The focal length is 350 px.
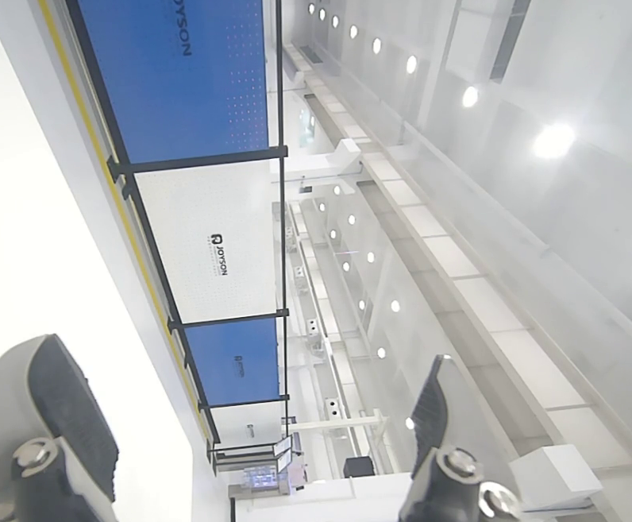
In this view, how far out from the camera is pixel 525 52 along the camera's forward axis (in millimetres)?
3824

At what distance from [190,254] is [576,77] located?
3.226m

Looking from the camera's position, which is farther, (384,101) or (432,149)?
(384,101)

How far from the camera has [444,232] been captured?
179.82 inches

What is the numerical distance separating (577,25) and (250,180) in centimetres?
293.8

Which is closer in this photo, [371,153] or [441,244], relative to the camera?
[441,244]

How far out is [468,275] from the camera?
406.5cm

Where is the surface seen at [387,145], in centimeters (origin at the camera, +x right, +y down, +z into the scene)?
(91.6, -156.7, 578.1)

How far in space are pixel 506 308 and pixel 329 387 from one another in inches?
96.86

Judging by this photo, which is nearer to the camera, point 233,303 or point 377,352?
point 233,303

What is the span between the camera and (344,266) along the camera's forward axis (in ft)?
20.042

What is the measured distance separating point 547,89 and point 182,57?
127.88 inches

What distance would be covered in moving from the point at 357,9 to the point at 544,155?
4271mm

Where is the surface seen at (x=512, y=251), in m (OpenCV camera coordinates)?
(1.767, -0.019, 3.856)

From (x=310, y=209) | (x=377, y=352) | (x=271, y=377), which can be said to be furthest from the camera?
(x=310, y=209)

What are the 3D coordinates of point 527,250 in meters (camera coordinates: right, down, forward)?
(1.822, -0.023, 3.715)

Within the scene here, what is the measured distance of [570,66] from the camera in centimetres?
345.3

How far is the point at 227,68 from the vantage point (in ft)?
4.857

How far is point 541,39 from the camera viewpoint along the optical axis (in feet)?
12.077

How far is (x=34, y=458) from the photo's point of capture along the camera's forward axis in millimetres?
56

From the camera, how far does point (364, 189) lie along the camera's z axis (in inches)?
233.60

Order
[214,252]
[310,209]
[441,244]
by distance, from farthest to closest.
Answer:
[310,209] → [441,244] → [214,252]

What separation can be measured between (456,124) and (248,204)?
3386 mm
